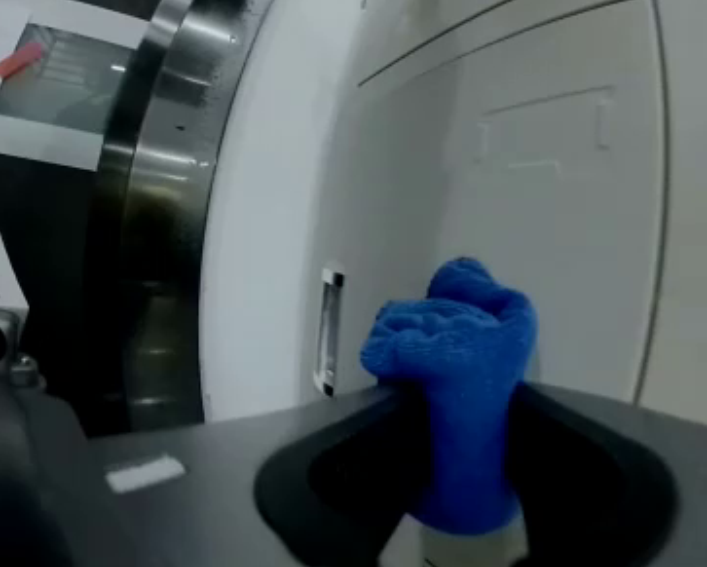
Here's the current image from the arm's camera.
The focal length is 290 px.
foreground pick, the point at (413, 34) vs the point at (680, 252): the point at (680, 252)
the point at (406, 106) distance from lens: 0.184 m
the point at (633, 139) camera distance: 0.062 m
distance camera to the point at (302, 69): 0.307 m
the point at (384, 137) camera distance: 0.206 m
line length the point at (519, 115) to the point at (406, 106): 0.101 m
